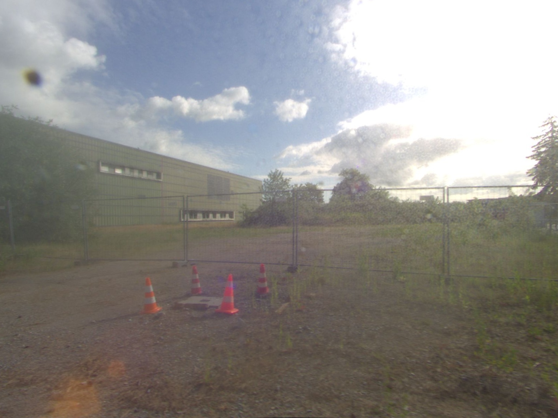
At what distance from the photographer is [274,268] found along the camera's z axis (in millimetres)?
9196

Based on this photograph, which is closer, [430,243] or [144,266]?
[144,266]

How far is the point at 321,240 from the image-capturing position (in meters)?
19.7

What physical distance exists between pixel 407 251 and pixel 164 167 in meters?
44.7

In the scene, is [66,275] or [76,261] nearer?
[66,275]

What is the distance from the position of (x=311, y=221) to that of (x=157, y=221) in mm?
22038

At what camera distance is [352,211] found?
6107 centimetres

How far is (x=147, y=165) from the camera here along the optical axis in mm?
47597

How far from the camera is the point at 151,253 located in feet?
44.2

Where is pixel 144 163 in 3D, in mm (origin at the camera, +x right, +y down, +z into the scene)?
(-18042, -5938, 47107)

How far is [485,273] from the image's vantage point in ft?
26.8

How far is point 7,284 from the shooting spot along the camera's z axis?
7.87 m

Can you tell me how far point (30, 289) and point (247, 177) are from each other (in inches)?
2794

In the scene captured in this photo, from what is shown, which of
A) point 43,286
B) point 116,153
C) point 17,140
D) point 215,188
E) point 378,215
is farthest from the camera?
point 215,188

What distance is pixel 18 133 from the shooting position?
1775cm

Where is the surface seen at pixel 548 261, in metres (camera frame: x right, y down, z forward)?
(7.35, 1.38, 9.03)

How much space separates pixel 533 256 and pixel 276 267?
7.98 meters

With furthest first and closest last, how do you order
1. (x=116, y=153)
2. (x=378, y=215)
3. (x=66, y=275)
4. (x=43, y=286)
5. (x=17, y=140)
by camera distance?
(x=378, y=215) > (x=116, y=153) > (x=17, y=140) > (x=66, y=275) > (x=43, y=286)

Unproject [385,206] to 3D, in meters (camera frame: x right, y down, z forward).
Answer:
(19.38, -0.42, 61.36)

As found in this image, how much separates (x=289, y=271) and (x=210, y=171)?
56558 mm

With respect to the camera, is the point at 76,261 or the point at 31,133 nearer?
the point at 76,261

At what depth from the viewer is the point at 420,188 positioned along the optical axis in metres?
7.44

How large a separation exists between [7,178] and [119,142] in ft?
93.6
